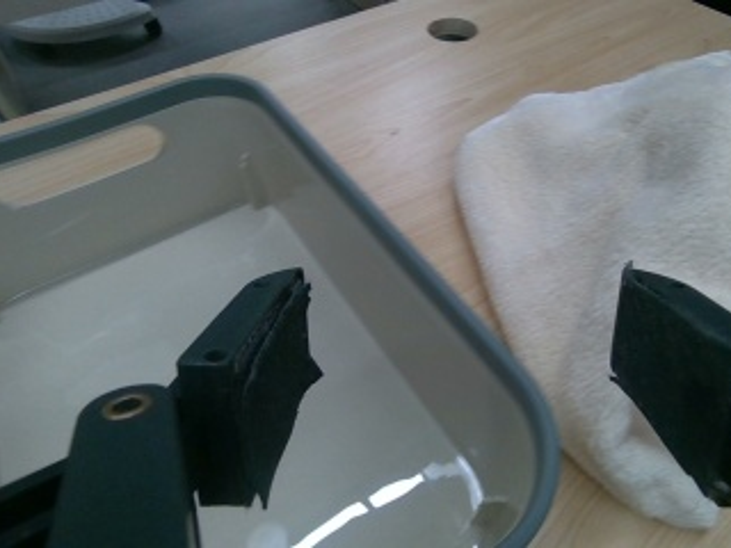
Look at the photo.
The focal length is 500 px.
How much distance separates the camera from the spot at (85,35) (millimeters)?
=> 1615mm
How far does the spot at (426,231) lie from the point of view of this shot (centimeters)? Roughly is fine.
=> 31cm
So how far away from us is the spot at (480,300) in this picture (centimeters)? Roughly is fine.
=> 28cm
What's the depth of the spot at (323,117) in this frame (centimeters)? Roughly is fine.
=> 39cm
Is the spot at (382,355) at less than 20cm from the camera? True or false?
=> False
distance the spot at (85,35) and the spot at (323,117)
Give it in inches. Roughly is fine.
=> 63in
